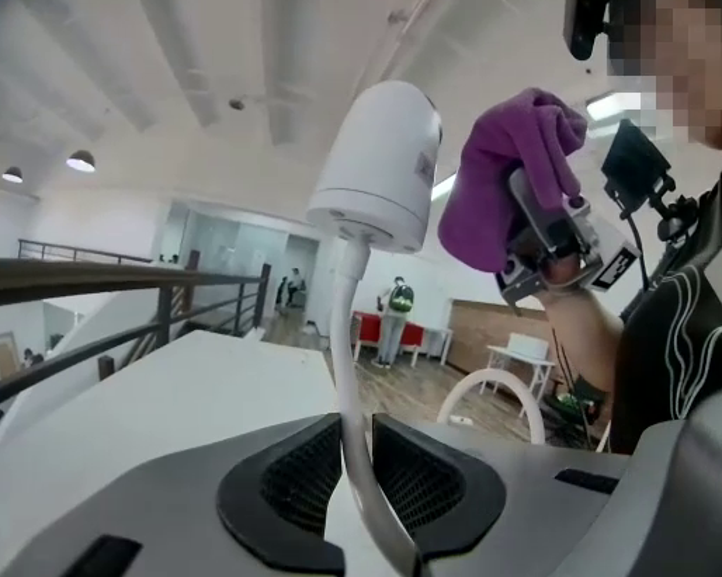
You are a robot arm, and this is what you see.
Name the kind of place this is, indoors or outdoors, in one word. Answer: Indoors
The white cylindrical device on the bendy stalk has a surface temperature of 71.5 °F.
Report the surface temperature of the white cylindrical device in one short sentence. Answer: The white cylindrical device has a surface temperature of 71.5 °F.
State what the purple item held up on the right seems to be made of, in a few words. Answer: Soft fabric
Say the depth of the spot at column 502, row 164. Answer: 0.14 m
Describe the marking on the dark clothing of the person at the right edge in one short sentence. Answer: It has wavy white lines running down it.
